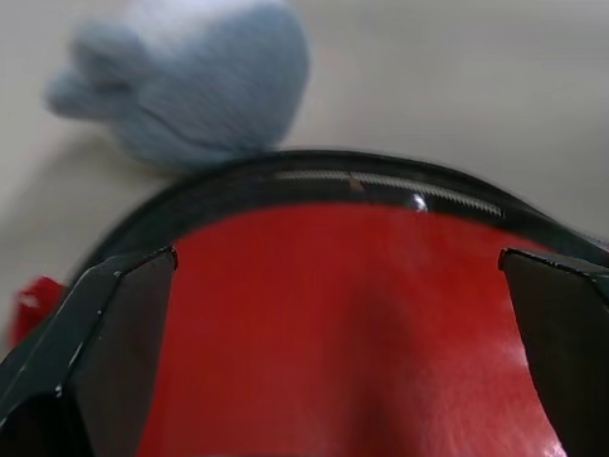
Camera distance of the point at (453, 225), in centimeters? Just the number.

17.7

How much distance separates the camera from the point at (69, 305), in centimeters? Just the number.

6.9

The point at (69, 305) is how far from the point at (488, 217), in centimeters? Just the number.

15.0

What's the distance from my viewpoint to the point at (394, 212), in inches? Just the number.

7.1

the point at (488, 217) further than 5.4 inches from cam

Yes.

